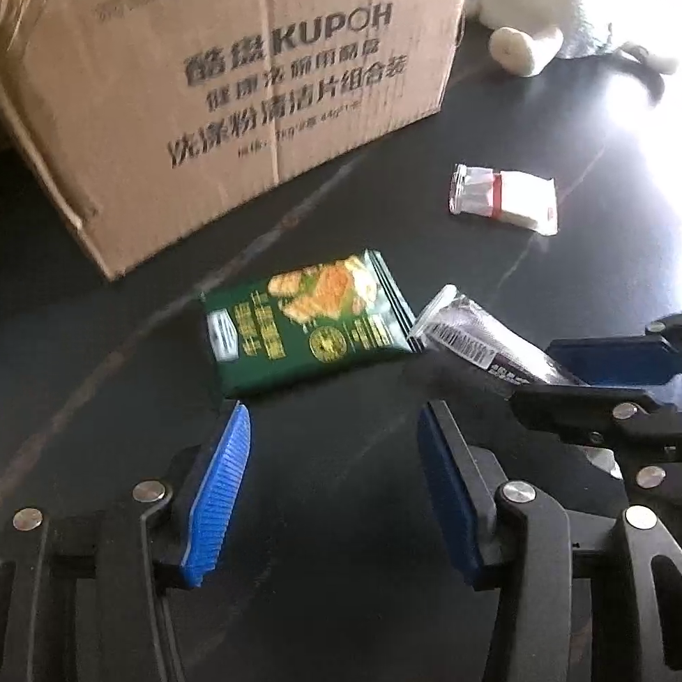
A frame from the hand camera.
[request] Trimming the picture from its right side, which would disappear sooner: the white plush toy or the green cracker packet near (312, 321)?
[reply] the white plush toy
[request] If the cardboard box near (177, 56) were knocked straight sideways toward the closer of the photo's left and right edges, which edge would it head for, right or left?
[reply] left
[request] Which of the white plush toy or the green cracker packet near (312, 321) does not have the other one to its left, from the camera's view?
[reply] the green cracker packet
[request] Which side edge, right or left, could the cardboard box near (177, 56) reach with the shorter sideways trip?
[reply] left
